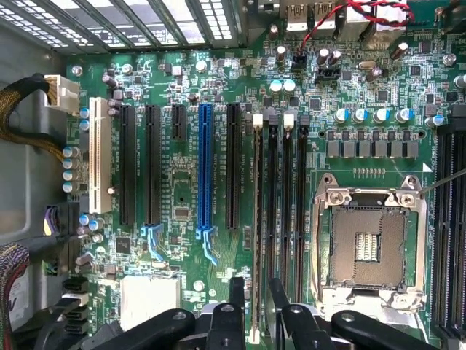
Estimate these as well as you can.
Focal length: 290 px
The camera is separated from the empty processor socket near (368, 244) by 8.0 in.
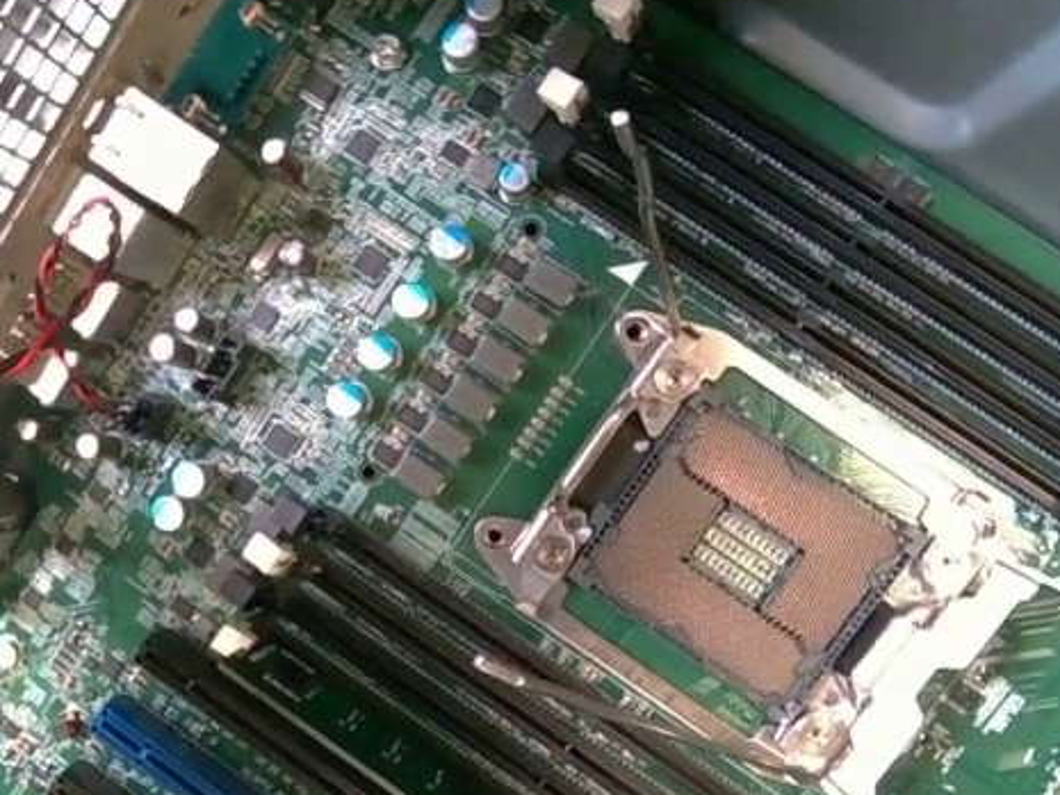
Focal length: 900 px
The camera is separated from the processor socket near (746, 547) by 7.9 in.
